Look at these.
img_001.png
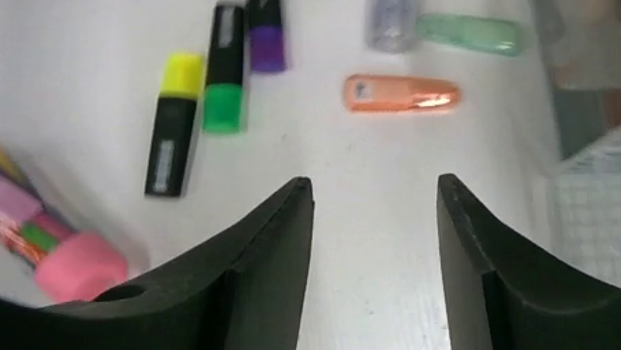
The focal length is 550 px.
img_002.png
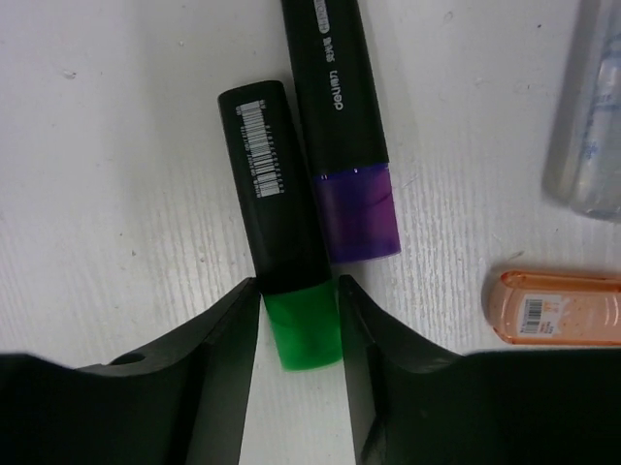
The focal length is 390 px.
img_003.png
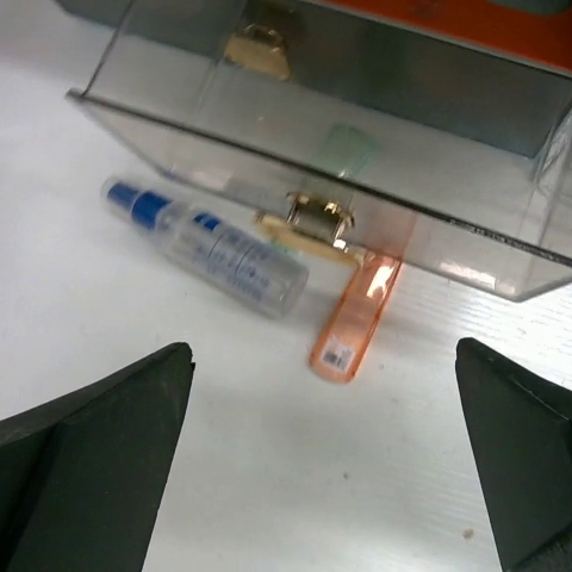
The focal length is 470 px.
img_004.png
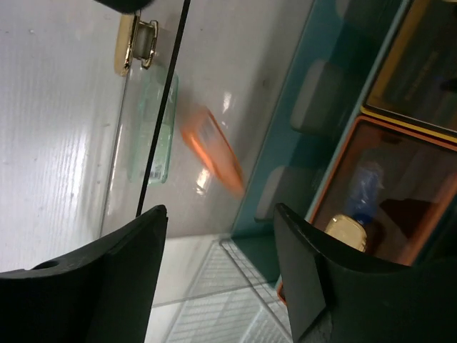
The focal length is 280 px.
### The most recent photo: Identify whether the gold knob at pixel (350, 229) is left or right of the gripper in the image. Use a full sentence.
To center on the gold knob at pixel (350, 229), the arm must translate right.

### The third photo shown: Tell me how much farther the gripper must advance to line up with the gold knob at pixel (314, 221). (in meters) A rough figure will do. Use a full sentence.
Measured along the approach axis, the fingertips are short of the gold knob at pixel (314, 221) by 0.03 m.

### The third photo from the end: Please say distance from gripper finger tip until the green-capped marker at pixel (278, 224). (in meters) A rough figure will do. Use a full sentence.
The distance from the fingertips to the green-capped marker at pixel (278, 224) is 0.03 m.

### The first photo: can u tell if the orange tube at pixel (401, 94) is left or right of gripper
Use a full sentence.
With the gripper as reference, the orange tube at pixel (401, 94) sits to the right.

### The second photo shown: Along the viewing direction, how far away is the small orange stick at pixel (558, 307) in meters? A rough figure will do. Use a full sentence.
The camera sees the small orange stick at pixel (558, 307) at a depth of 0.13 m.

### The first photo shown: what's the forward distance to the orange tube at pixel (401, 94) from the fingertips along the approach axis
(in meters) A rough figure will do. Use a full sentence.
In the gripper's forward direction, the gap from the tips to the orange tube at pixel (401, 94) measures 0.19 m.

